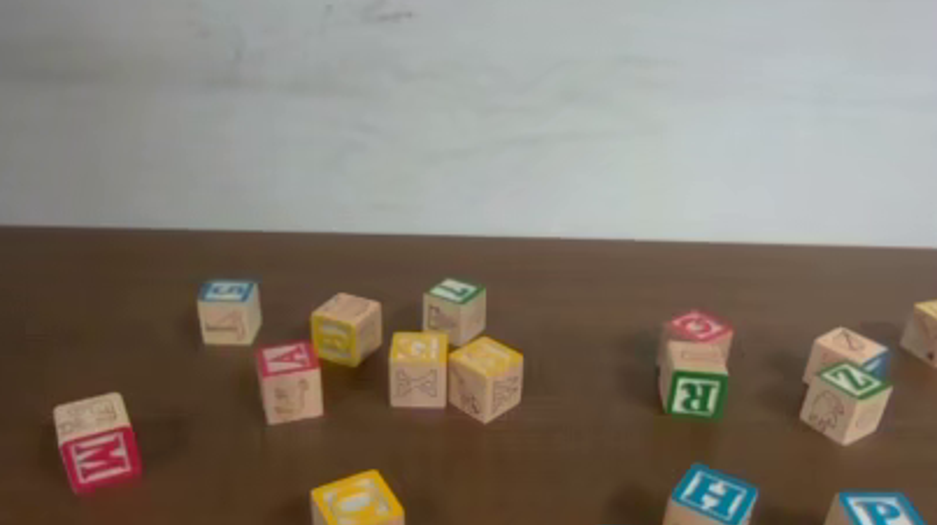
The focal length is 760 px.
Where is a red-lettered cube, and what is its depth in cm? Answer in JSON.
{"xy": [96, 433], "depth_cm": 34.0}
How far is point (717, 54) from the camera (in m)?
0.56
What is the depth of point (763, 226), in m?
0.63
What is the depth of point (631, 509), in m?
0.35
